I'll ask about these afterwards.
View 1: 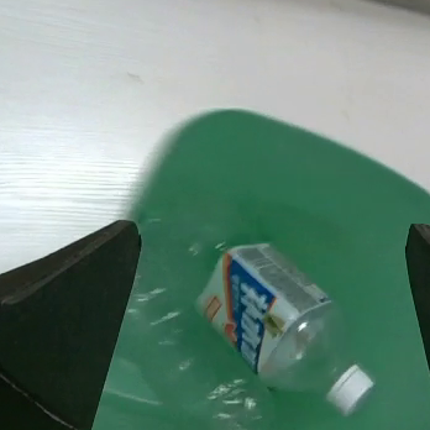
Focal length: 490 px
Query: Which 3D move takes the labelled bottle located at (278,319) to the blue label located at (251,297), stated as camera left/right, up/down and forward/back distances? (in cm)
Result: 1.9 centimeters to the left, 0.9 centimeters up, 2.2 centimeters forward
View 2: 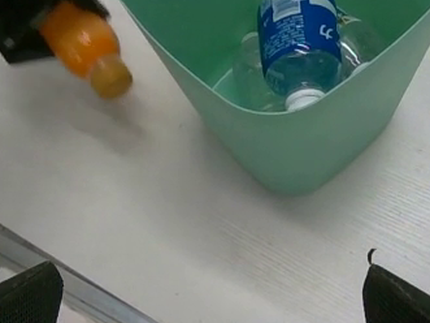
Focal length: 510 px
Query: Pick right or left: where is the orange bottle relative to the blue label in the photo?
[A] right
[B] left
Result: [B] left
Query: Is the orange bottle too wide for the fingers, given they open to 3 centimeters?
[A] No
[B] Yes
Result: [B] Yes
